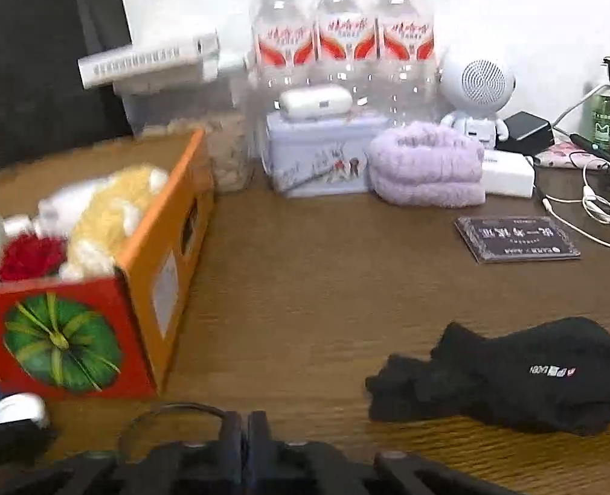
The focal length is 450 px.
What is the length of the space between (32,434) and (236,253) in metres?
0.180

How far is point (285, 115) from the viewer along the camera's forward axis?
1.220 ft

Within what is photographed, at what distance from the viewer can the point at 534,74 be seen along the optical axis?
0.454 metres

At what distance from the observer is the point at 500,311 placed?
23.4 centimetres

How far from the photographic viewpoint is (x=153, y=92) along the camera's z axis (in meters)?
0.348

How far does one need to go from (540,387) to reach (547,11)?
0.468m

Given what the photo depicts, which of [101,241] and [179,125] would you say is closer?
[101,241]

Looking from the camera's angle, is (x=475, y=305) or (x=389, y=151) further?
(x=389, y=151)

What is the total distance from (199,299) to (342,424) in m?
0.122

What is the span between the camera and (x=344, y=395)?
18.7 centimetres

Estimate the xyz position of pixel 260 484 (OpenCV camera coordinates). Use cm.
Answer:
(-0.8, 4.8, 8.2)

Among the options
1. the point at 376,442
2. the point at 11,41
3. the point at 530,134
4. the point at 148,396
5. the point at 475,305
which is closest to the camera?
the point at 376,442

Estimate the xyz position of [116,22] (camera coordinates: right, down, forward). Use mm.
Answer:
(-181, -238, 391)

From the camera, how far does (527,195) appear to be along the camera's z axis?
361 millimetres

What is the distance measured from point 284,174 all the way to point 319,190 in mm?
33

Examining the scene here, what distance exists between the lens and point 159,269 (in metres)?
0.199

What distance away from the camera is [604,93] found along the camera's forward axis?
434mm

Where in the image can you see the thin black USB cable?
(197, 406)

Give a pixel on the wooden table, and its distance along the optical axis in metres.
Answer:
[338,295], 0.252 metres
